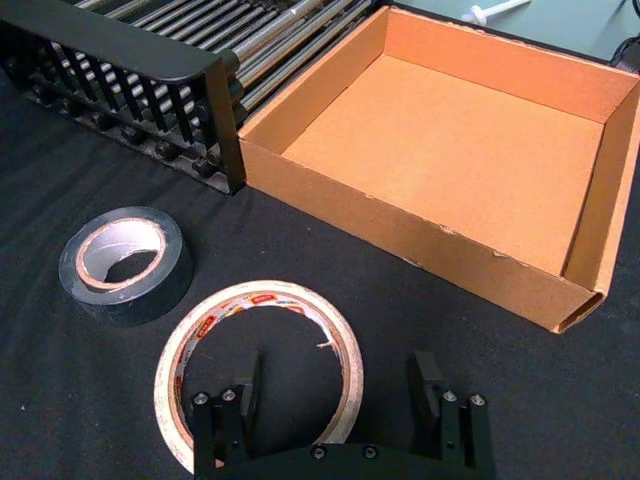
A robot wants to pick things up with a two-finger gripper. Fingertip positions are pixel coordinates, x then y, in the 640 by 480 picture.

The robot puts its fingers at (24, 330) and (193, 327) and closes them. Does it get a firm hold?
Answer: No

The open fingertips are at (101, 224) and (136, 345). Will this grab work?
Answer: Yes

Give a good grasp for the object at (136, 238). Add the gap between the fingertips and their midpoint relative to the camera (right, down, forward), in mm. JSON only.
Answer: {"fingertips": [[53, 279], [205, 287]], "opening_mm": 82, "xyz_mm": [-101, 20, 205]}

